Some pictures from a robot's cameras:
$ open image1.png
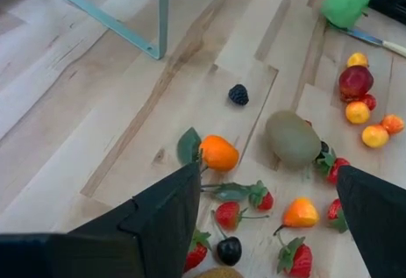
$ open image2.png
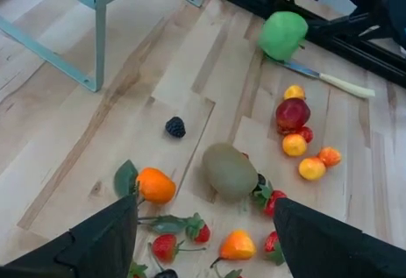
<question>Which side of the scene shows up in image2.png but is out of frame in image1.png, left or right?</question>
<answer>Right.</answer>
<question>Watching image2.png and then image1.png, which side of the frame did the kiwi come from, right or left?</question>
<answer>Left.</answer>
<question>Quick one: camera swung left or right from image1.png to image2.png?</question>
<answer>Right.</answer>
